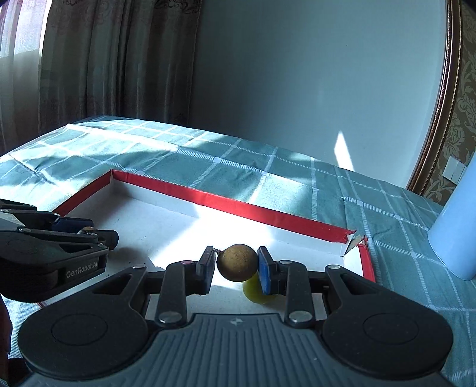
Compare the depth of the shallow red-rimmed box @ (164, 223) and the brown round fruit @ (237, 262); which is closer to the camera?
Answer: the brown round fruit
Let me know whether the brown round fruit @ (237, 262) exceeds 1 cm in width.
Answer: yes
